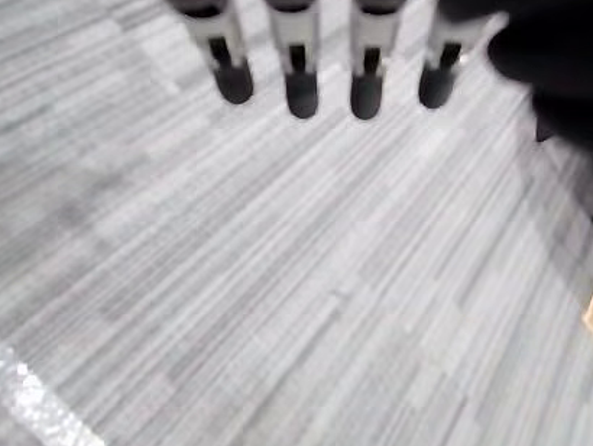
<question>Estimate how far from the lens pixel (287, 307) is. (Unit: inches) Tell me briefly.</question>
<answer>Pixel (287, 307) appears at a camera distance of 21.1 inches.</answer>
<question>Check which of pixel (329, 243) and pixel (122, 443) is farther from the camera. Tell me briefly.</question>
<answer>Between pixel (329, 243) and pixel (122, 443), the more distant from the lens is pixel (329, 243).</answer>
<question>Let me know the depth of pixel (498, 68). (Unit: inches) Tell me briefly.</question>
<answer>Pixel (498, 68) is at a depth of 2.2 inches.</answer>
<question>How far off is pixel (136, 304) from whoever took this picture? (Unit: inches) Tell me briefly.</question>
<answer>The estimated depth of pixel (136, 304) from the camera is 18.8 inches.</answer>
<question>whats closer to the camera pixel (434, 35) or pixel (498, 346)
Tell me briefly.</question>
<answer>Comparing pixel (434, 35) with pixel (498, 346), the nearer to the camera is pixel (434, 35).</answer>
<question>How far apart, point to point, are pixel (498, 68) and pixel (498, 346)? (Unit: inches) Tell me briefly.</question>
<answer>A straight line from pixel (498, 68) to pixel (498, 346) would be 28.1 inches long.</answer>
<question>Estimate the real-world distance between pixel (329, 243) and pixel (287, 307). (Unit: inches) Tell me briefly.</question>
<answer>The distance from pixel (329, 243) to pixel (287, 307) is 4.1 inches.</answer>
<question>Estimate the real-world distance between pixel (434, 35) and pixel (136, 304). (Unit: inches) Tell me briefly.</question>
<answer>Measured in 3D, the distance from pixel (434, 35) to pixel (136, 304) is 17.3 inches.</answer>
